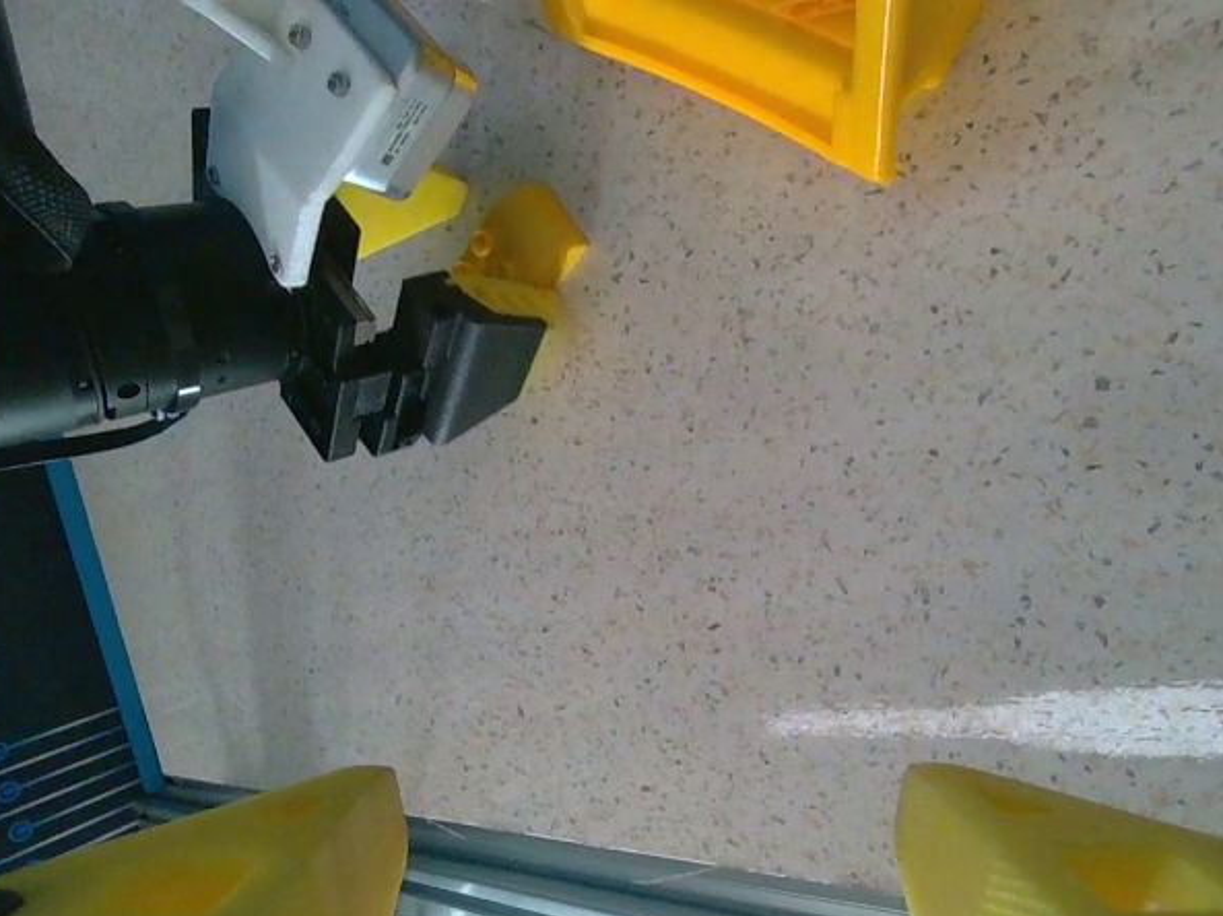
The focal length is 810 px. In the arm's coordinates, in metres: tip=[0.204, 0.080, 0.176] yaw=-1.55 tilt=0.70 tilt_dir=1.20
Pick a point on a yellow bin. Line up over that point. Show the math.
Yellow bin: at (823, 71)
Going straight down, the gripper lands at: (1018, 522)
Gap right in the image: about -0.041 m
Gap up in the image: about 0.113 m
Image right, in the arm's axes = (cos(yaw), sin(yaw)) = (cos(-1.55), sin(-1.55)) = (0.021, -1.000)
Image up, in the arm's axes = (-sin(yaw), cos(yaw)) = (1.000, 0.021)
Move = gap right * image right + gap up * image up = -0.041 * (0.021, -1.000) + 0.113 * (1.000, 0.021) = (0.112, 0.043) m
New position = tip + move = (0.204, 0.080) + (0.112, 0.043) = (0.316, 0.123) m
Distance to move = sqrt(0.112^2 + 0.043^2) = 0.120 m
Lined up already (within 0.02 m)? 0.120 >= 0.02, so no
